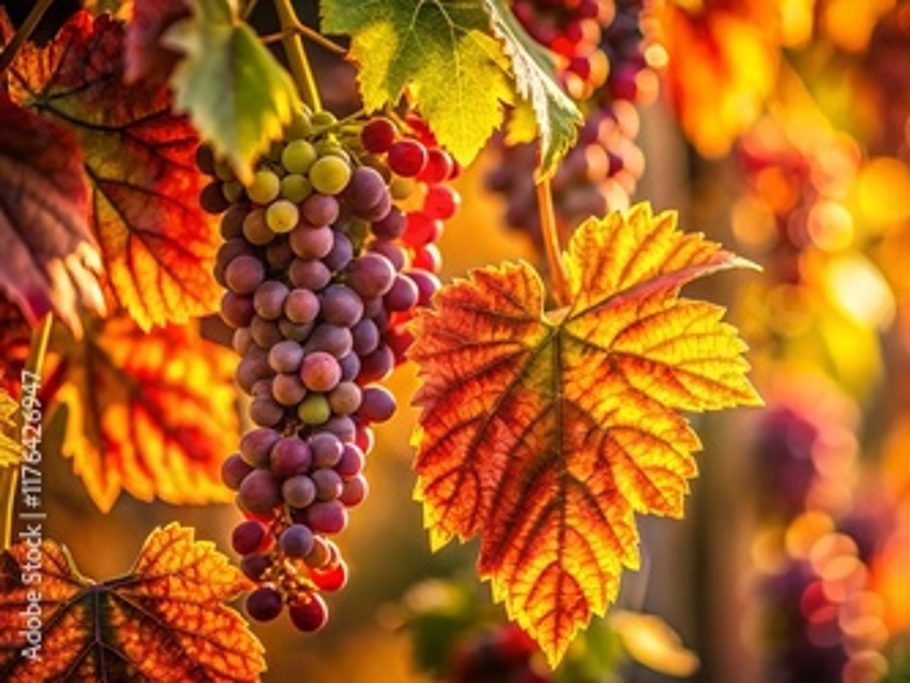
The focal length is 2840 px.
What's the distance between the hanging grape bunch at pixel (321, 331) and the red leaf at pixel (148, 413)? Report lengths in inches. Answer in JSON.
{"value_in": 6.2}
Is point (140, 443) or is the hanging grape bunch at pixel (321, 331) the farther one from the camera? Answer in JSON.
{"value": "point (140, 443)"}
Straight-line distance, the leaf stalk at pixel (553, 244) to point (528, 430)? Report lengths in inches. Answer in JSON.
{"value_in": 3.1}
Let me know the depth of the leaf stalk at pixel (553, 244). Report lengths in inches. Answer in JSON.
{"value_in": 36.4}
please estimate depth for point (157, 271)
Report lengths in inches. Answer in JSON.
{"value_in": 34.2}
